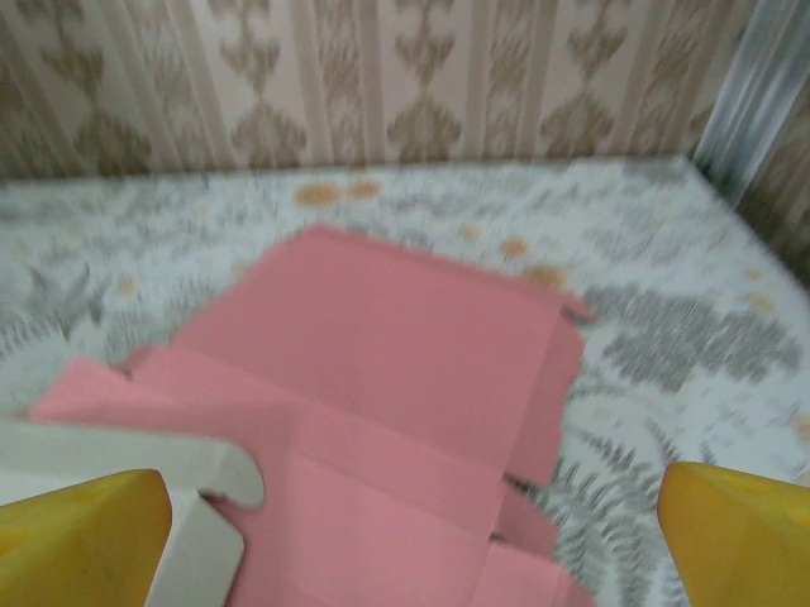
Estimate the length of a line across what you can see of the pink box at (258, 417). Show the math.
Physical size: about 27.0 cm
Endpoints: (33, 417), (561, 417)
Size in pixels = 561 - 33 = 528 px
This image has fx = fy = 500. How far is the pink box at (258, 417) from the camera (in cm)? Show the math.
Distance = focal length * physical size / size in pixels = 500 * 27.0 / 528 = 25.6 cm
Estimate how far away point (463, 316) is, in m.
0.301
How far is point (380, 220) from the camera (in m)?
0.399
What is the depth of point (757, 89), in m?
0.418
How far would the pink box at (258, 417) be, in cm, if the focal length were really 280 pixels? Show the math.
Distance = focal length * physical size / size in pixels = 280 * 27.0 / 528 = 14.3 cm
